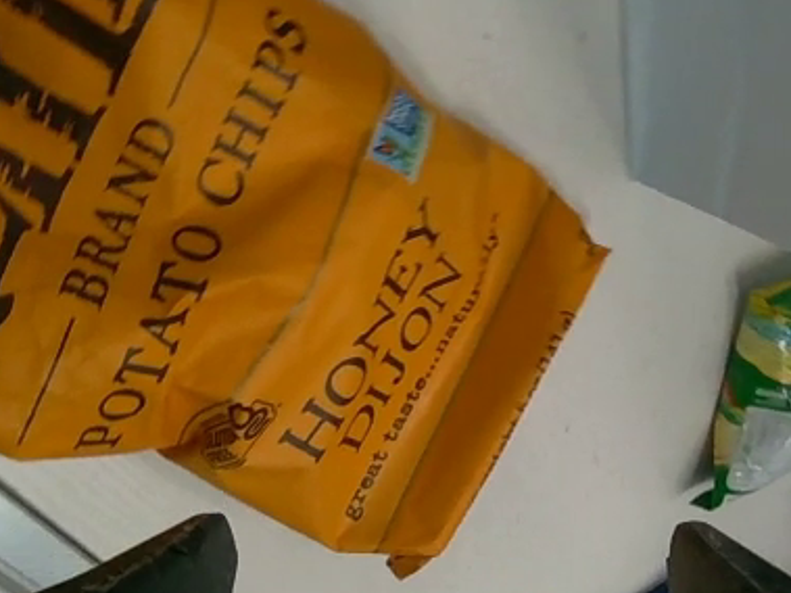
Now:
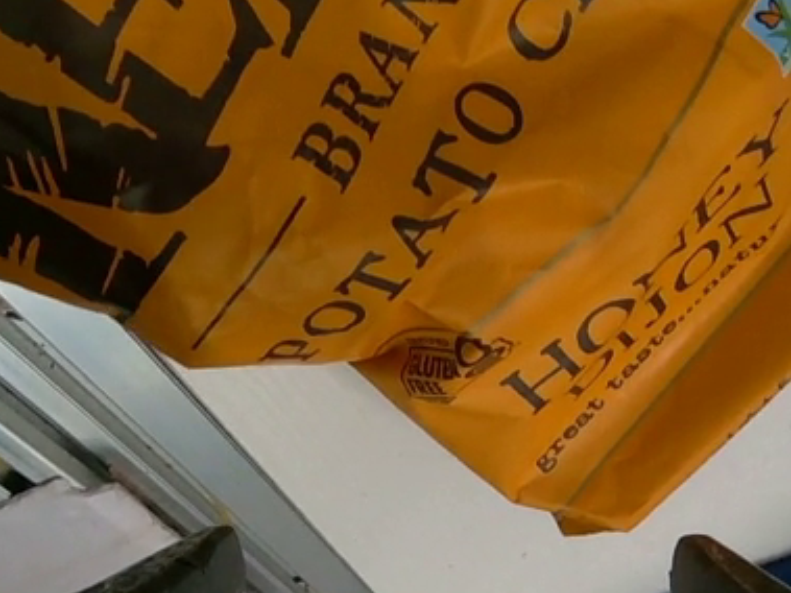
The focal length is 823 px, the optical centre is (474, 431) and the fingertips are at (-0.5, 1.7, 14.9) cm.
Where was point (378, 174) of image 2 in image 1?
[124, 294]
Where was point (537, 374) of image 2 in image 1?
[306, 429]
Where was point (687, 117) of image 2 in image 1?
[343, 220]
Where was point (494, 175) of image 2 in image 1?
[206, 280]
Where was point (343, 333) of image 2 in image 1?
[135, 416]
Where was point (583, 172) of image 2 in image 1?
[273, 268]
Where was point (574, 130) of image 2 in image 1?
[259, 242]
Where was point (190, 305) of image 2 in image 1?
[9, 409]
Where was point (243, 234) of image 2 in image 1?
[34, 351]
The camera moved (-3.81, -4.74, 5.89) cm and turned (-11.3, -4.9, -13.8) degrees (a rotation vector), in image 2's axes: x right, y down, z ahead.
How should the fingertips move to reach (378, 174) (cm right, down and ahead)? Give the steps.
In image 1: (124, 294)
Lens distortion: small
Without the rotation = (124, 294) rotated by (11.3, 4.9, 13.8) degrees = (248, 52)
Shift in x = 248 − 378 = -130 px
Pixels from centre = 248 − 474 = -226 px
Depth = (focal length × move right − pixels from centre × move ahead) ÷ shift = (823 × (-3.81) − (-226) × 5.89) ÷ (-130) = (-3135.63 − (-1331.14)) ÷ (-130) = -1804.49 ÷ (-130) = 13.9 cm
Right of the camera = (x − centre x) × depth ÷ focal length = (378 − 474) × 13.9 ÷ 823 = -1.6 cm
Down from the camera = (y − centre y) × depth ÷ focal length = (174 − 431) × 13.9 ÷ 823 = -4.3 cm
Offset = (right, down, depth) − fingertips = (-1.6, -4.3, 13.9) − (-0.5, 1.7, 14.9) = (-1.1, -6.0, -1.0) cm
If I closed now, would that point be between the fingertips? no
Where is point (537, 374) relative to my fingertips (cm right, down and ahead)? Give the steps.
In image 1: (306, 429)
Lens distortion: small
Without the rotation = (306, 429) rotated by (11.3, 4.9, 13.8) degrees = (400, 235)
Shift in y = 235 − 374 = -139 px
Pixels from centre = 235 − 431 = -196 px
Depth = (focal length × move down − pixels from centre × move ahead) ÷ shift = (823 × (-4.74) − (-196) × 5.89) ÷ (-139) = (-3901.02 − (-1154.44)) ÷ (-139) = -2746.58 ÷ (-139) = 19.8 cm
Right of the camera = (x − centre x) × depth ÷ focal length = (537 − 474) × 19.8 ÷ 823 = 1.5 cm
Down from the camera = (y − centre y) × depth ÷ focal length = (374 − 431) × 19.8 ÷ 823 = -1.4 cm
Offset = (right, down, depth) − fingertips = (1.5, -1.4, 19.8) − (-0.5, 1.7, 14.9) = (2.0, -3.1, 4.9) cm
If I closed now, would that point be between the fingertips? no
